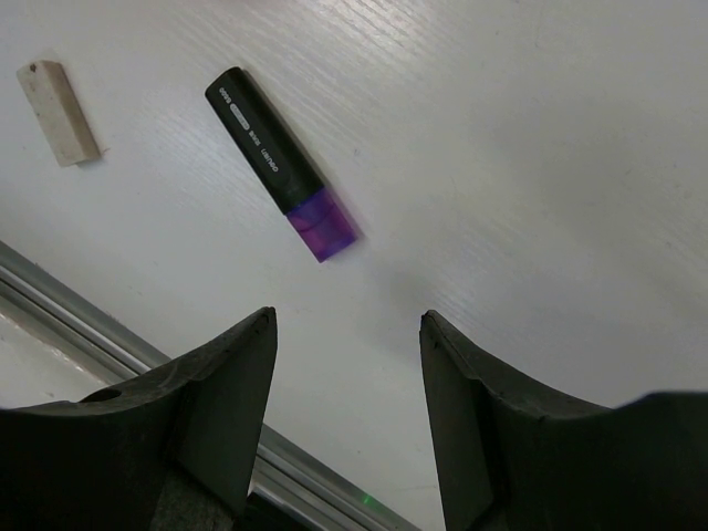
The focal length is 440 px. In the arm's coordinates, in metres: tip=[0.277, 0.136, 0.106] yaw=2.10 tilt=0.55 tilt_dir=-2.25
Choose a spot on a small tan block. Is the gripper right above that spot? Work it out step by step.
Small tan block: at (42, 80)
Going straight down, the gripper lands at: (390, 238)
Gap right in the picture: about -0.189 m
Gap up in the picture: about 0.081 m
Picture right, in the arm's axes = (cos(yaw), sin(yaw)) = (cos(2.10), sin(2.10)) = (-0.505, 0.863)
Picture up, in the arm's axes = (-sin(yaw), cos(yaw)) = (-0.863, -0.505)
Move = gap right * picture right + gap up * picture up = -0.189 * (-0.505, 0.863) + 0.081 * (-0.863, -0.505) = (0.026, -0.204) m
New position = tip + move = (0.277, 0.136) + (0.026, -0.204) = (0.303, -0.068) m
Length of the move = sqrt(0.026^2 + (-0.204)^2) = 0.206 m
Lined up (within 0.02 m)? 0.206 >= 0.02, so no
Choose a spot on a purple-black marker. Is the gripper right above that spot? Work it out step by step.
Purple-black marker: at (263, 141)
Going straight down, the gripper lands at: (390, 238)
Gap right in the picture: about -0.062 m
Gap up in the picture: about 0.051 m
Picture right, in the arm's axes = (cos(yaw), sin(yaw)) = (cos(2.10), sin(2.10)) = (-0.505, 0.863)
Picture up, in the arm's axes = (-sin(yaw), cos(yaw)) = (-0.863, -0.505)
Move = gap right * picture right + gap up * picture up = -0.062 * (-0.505, 0.863) + 0.051 * (-0.863, -0.505) = (-0.013, -0.079) m
New position = tip + move = (0.277, 0.136) + (-0.013, -0.079) = (0.264, 0.057) m
Length of the move = sqrt((-0.013)^2 + (-0.079)^2) = 0.080 m
Lined up (within 0.02 m)? 0.080 >= 0.02, so no
